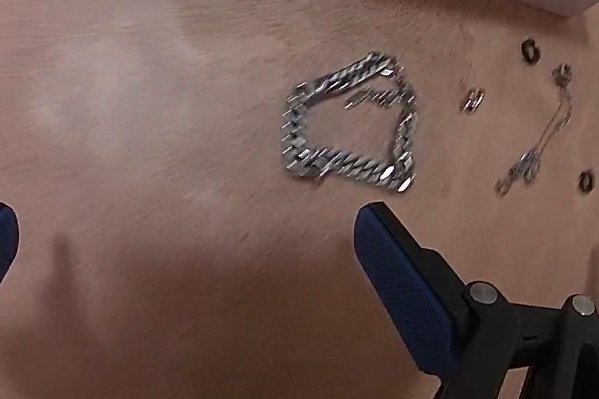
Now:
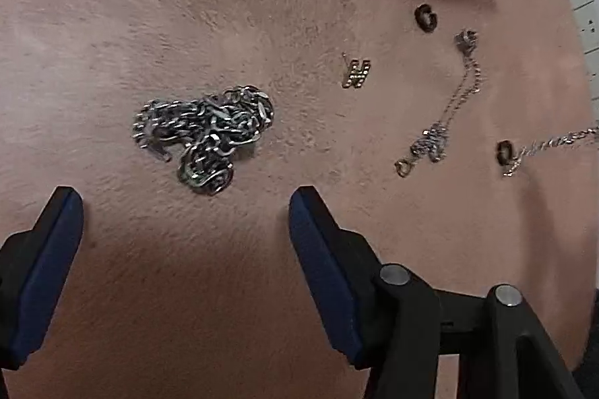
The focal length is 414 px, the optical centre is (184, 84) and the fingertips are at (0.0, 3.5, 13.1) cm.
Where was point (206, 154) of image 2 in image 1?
[346, 164]
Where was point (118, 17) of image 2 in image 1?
[275, 36]
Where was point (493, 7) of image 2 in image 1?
[587, 43]
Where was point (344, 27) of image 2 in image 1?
[464, 56]
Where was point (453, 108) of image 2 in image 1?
[548, 136]
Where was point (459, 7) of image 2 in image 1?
[559, 42]
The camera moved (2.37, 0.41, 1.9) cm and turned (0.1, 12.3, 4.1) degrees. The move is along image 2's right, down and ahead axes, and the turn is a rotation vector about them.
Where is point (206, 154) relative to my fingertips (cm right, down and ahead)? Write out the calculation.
In image 1: (346, 164)
Lens distortion: too large to triangulate
Estimated depth ≈ 13.7 cm
Right of the camera = (x - centre x) × depth / focal length = (206 - 184) × 13.7 / 414 = 0.7 cm
Down from the camera = (y - centre y) × depth / focal length = (154 - 84) × 13.7 / 414 = 2.3 cm
Offset = (right, down, depth) - fingertips = (0.7, 2.3, 13.7) - (0.0, 3.5, 13.1) = (0.7, -1.2, 0.6) cm
Would closing now pinch that exact spot? maybe
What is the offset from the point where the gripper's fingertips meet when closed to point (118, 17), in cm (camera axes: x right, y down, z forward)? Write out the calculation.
In image 1: (275, 36)
Lens distortion: small
Corrected for the turn = (275, 36) rotated by (-0.1, -12.3, -4.1) degrees = (181, 35)
Shift in x = 181 - 118 = 63 px
Pixels from centre = 181 - 184 = -3 px
Depth = (focal length × move right - pixels from centre × move ahead) / shift = (414 × 2.37 - (-3) × 1.9) / 63 = (981.18 - (-5.7)) / 63 = 986.88 / 63 = 15.7 cm
Right of the camera = (x - centre x) × depth / focal length = (118 - 184) × 15.7 / 414 = -2.5 cm
Down from the camera = (y - centre y) × depth / focal length = (17 - 84) × 15.7 / 414 = -2.5 cm
Offset = (right, down, depth) - fingertips = (-2.5, -2.5, 15.7) - (0.0, 3.5, 13.1) = (-2.5, -6.0, 2.6) cm
Would closing now pinch that exact spot? no
